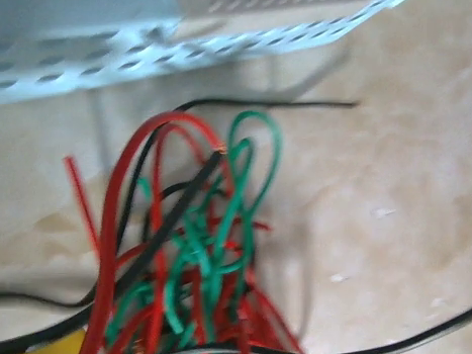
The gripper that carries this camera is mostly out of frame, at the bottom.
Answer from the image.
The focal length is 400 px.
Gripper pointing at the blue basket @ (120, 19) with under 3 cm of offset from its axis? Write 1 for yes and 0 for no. 0
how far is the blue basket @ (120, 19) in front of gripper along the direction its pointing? 3.9 cm.
